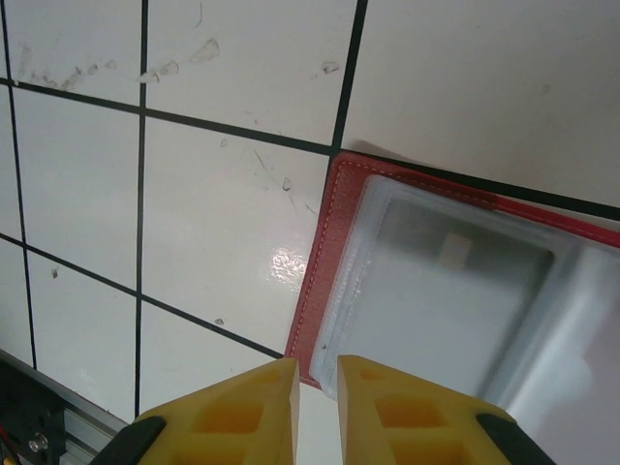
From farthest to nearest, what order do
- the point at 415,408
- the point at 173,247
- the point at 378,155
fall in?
1. the point at 173,247
2. the point at 378,155
3. the point at 415,408

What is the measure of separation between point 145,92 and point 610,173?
0.614 ft

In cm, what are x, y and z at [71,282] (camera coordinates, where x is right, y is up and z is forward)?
(-15.0, -2.9, 23.8)

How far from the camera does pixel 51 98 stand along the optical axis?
20.5 cm

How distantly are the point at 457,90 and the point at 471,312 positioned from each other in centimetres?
7.5

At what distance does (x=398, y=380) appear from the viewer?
7.5 cm

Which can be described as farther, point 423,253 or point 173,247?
point 173,247

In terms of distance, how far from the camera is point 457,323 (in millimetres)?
133

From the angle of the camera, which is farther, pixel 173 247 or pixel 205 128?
pixel 173 247

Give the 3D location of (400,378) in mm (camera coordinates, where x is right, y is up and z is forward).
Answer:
(18, -28, 76)

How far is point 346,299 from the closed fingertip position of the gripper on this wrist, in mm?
61

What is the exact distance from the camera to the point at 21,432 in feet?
0.960

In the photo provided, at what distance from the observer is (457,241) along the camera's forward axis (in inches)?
4.97

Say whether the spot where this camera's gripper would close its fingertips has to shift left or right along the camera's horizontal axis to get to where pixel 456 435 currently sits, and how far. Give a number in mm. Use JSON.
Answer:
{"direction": "right", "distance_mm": 20}

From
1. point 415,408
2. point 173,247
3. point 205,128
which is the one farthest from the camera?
point 173,247

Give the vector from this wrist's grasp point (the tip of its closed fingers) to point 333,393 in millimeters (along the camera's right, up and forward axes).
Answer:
(8, -34, 74)

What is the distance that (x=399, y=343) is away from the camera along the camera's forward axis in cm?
14.5

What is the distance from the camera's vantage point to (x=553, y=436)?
13.3cm

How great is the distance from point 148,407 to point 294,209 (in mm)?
168

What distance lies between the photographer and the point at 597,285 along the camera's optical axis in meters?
0.117

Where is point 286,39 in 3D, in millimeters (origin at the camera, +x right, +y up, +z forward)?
(-9, 76, 146)

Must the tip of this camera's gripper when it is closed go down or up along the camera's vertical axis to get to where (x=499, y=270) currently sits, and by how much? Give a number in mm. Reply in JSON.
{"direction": "up", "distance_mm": 23}

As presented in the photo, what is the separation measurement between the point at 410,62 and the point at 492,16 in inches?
1.07

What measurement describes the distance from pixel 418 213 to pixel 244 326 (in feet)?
0.346

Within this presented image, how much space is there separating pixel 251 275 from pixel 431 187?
91 mm

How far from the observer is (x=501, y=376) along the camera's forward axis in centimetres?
13.3
